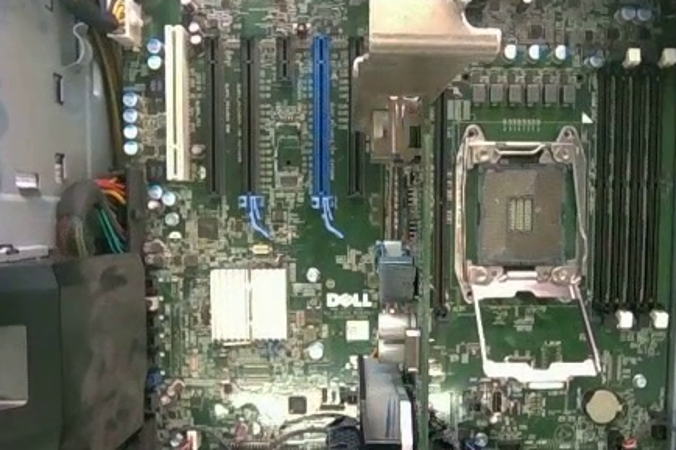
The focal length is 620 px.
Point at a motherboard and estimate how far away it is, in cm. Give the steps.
Location: (278, 203)
Opposite edges: (148, 199), (671, 189)
Size in pixels = √((671 - 148)² + (199 - 189)²) = 523 px
True size ≈ 30.3 cm
Depth = focal length · true size / size in pixels = 620 · 30.3 / 523 = 35.9 cm
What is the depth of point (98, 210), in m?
0.31
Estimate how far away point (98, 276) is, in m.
0.28
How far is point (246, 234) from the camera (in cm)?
35.8
